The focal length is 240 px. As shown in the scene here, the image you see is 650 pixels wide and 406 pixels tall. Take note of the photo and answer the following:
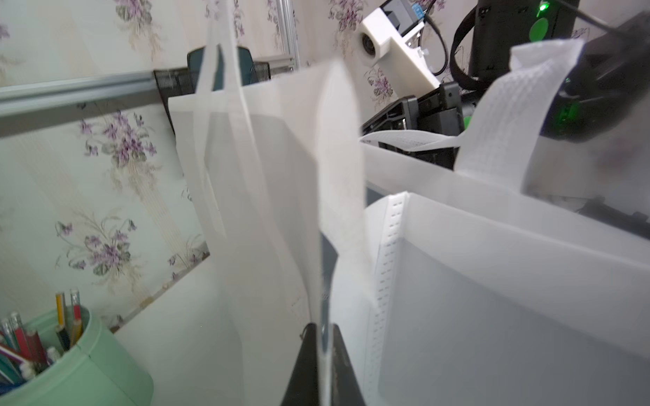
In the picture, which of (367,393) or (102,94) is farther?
(102,94)

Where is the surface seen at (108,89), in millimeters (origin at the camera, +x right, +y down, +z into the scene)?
(-365, -179, 395)

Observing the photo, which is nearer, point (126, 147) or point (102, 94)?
point (102, 94)

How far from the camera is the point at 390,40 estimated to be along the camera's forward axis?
196mm

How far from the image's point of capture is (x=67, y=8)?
0.372 m

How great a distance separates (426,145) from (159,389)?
1.572 feet

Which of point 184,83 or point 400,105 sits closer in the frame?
point 400,105

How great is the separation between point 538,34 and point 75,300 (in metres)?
0.541

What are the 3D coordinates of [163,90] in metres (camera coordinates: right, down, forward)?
(-0.311, -0.203, 0.451)

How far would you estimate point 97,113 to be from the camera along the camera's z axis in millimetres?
421

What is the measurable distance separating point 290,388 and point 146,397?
16.55 inches

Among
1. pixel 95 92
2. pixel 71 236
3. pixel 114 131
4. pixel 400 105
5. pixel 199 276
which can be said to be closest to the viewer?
pixel 400 105

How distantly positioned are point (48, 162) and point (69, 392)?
1.093 ft

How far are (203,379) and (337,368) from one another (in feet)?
1.314

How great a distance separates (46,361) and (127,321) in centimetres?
28.6

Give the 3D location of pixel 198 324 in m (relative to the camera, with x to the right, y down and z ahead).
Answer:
(-0.236, 0.211, 0.439)

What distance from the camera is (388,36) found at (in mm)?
194

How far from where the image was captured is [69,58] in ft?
1.250

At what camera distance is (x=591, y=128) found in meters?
0.204

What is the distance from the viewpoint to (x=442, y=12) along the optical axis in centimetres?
59.1

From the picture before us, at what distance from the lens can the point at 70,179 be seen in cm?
40.4

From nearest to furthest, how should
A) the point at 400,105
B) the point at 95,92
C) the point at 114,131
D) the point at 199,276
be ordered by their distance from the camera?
the point at 400,105 → the point at 95,92 → the point at 114,131 → the point at 199,276

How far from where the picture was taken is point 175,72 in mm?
435
